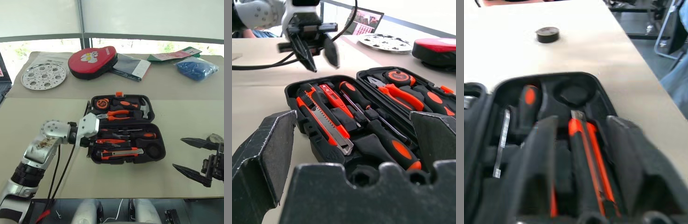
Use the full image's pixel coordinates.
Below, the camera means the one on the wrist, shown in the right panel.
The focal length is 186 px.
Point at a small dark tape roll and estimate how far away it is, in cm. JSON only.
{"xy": [547, 35], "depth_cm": 39.2}
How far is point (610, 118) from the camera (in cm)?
9.8
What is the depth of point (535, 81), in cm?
25.4
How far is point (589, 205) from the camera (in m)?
0.13
